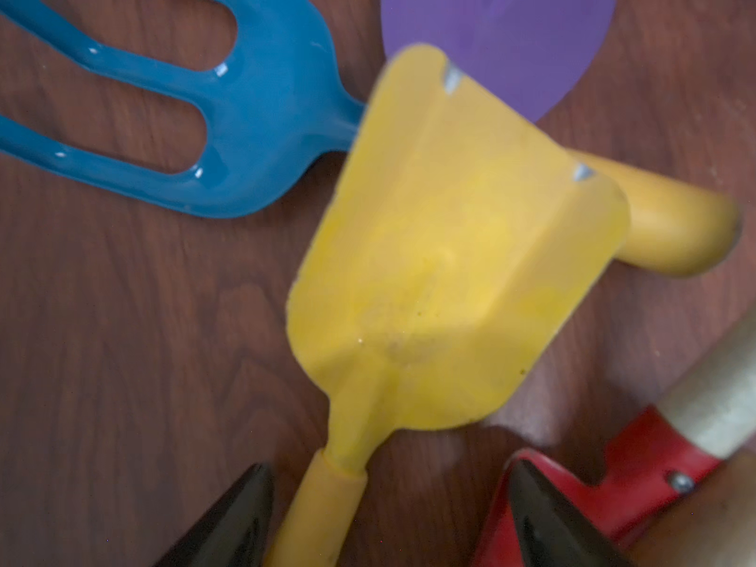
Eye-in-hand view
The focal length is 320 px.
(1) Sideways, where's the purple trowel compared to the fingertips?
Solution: right by 39 millimetres
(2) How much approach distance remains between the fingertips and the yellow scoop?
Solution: 9 millimetres
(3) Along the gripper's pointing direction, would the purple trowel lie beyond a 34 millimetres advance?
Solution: yes
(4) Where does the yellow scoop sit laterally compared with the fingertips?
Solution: right by 19 millimetres
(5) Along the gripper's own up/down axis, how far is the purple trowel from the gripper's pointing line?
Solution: up by 106 millimetres
